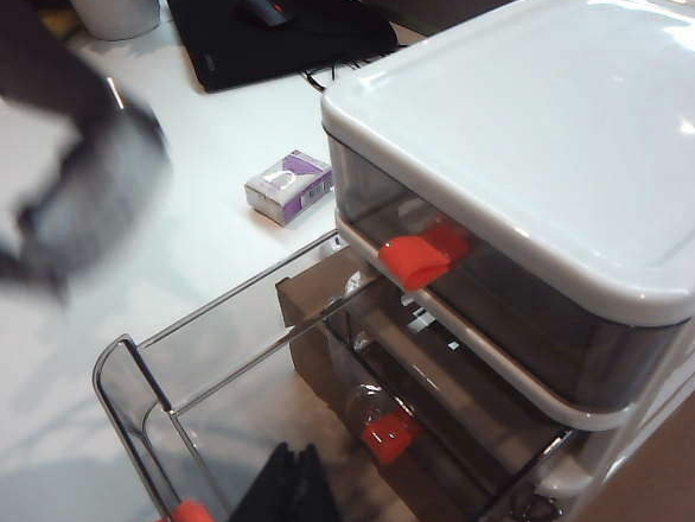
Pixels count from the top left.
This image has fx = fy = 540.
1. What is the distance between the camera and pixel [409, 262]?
16.6 centimeters
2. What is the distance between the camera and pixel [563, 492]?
18.9 centimeters
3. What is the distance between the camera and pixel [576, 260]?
12.6 centimeters
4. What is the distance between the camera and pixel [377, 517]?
32.6 centimeters
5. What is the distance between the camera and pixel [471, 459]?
21.2 centimeters
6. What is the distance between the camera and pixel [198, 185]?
57.7 centimeters
